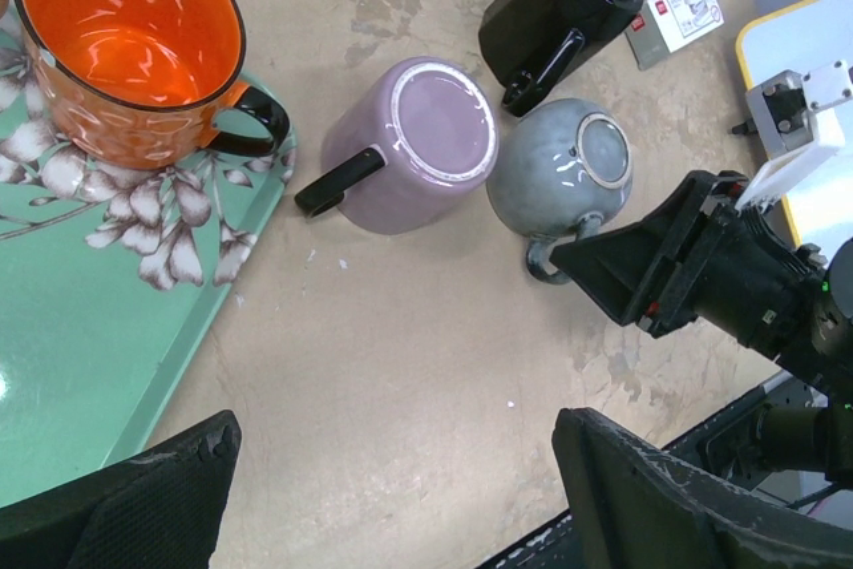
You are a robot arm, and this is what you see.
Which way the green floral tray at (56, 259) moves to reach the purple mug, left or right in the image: right.
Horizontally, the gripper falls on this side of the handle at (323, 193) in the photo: right
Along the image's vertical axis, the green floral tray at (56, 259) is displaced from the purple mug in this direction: down.
